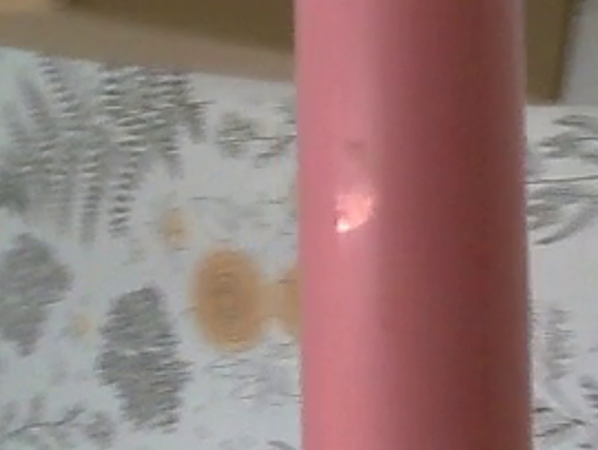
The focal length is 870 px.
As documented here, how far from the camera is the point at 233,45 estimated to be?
0.16 meters

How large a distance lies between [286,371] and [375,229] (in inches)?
10.88

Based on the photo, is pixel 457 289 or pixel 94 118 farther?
pixel 94 118

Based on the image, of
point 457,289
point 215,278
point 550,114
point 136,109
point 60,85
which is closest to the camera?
point 457,289

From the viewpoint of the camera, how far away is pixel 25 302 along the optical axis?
431mm

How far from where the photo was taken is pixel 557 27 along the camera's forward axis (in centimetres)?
24.1

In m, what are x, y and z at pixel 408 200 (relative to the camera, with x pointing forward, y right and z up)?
(0.047, 0.006, 0.001)

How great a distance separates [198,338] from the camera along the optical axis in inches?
13.77

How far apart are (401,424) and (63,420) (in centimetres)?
39.4

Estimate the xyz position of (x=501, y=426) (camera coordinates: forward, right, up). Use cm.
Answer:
(4.6, 1.1, -1.1)

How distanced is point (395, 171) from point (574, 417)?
0.22 m

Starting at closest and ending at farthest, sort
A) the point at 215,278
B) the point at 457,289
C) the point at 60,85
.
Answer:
the point at 457,289
the point at 215,278
the point at 60,85

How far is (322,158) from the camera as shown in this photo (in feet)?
0.17

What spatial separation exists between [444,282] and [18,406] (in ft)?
1.40

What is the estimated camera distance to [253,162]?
33.0cm

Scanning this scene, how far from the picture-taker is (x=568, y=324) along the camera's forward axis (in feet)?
0.80

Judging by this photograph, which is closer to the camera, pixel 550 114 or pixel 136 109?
pixel 550 114

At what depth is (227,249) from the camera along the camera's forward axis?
1.112 ft

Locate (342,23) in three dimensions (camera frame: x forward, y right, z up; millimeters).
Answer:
(50, 3, 11)

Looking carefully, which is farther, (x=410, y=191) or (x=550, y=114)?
(x=550, y=114)

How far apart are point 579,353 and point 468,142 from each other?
0.21 m

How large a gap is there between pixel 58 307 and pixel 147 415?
76mm

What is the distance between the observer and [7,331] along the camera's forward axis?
442mm
